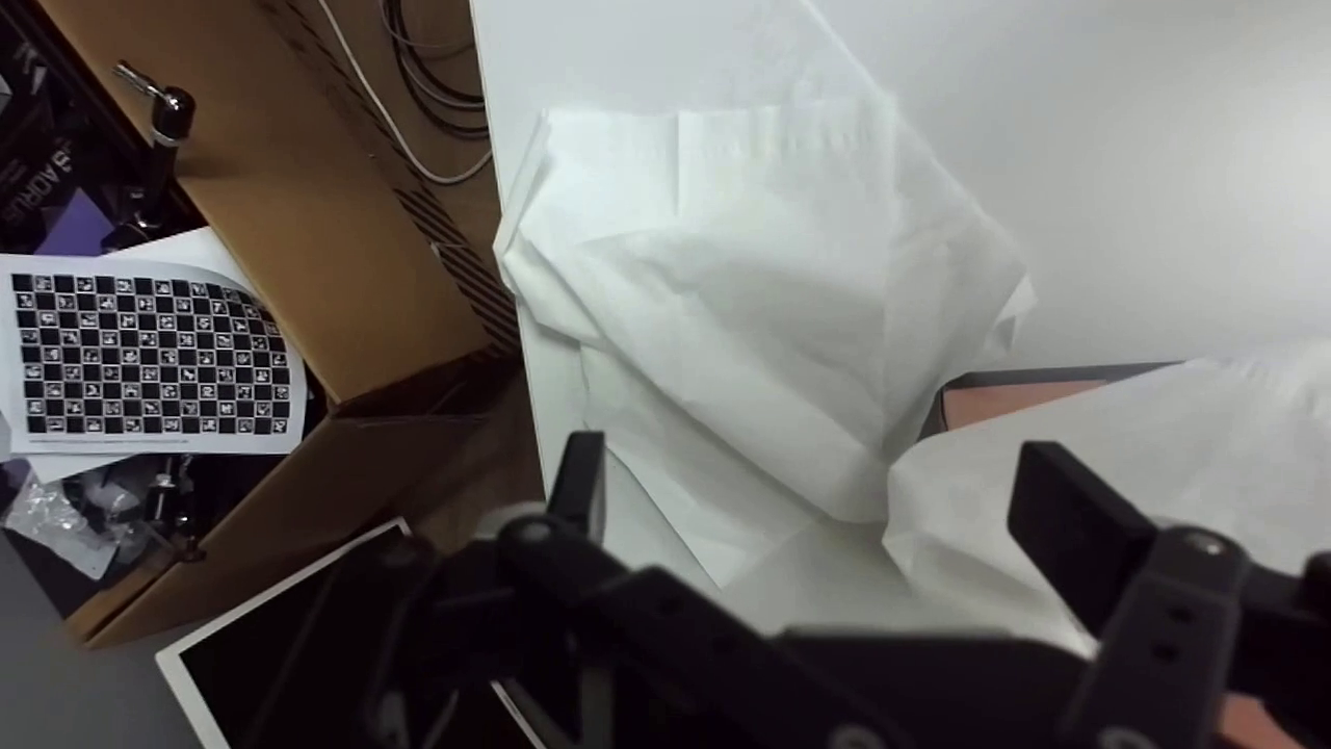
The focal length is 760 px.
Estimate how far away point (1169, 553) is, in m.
0.112
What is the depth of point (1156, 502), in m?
0.320
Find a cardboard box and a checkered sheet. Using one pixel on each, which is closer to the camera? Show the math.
Cardboard box: at (303, 177), depth ≈ 92.5 cm
Checkered sheet: at (155, 354), depth ≈ 83.0 cm
Comparison: 83.0 < 92.5
Answer: checkered sheet
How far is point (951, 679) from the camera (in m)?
0.088
